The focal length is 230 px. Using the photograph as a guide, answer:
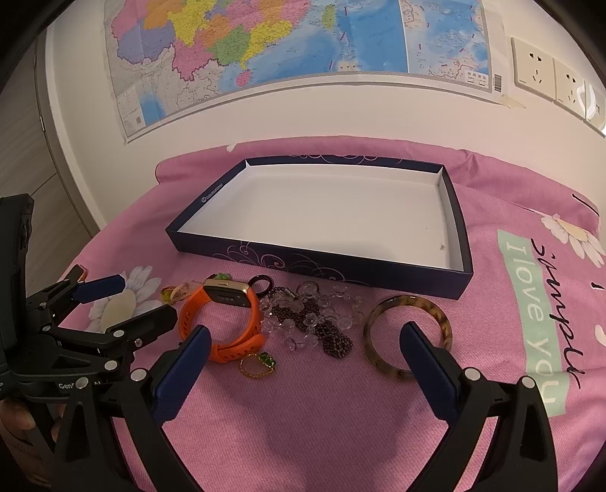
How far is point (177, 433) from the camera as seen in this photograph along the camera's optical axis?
0.344ft

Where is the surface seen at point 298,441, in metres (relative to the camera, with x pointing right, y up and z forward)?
(-0.003, -0.101, 0.102)

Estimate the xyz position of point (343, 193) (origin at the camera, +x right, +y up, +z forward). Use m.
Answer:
(0.048, 0.083, 0.276)

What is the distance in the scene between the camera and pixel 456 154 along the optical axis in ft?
0.914

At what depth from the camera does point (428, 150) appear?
29.3 centimetres

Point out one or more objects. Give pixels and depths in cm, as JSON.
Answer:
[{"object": "orange watch", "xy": [224, 322], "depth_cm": 17.2}]

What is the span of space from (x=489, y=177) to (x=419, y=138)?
0.131m

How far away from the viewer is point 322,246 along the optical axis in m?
0.217

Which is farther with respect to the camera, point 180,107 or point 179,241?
point 180,107

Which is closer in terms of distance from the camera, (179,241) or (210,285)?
(210,285)

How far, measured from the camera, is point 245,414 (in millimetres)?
117

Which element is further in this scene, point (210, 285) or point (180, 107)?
point (180, 107)

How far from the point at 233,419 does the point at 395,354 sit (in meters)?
0.110

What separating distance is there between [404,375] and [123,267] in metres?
0.338

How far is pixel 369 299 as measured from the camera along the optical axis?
0.552 ft

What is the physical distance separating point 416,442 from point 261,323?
0.428ft

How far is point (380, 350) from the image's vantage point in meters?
0.139

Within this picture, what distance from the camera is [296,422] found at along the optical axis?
0.111 m
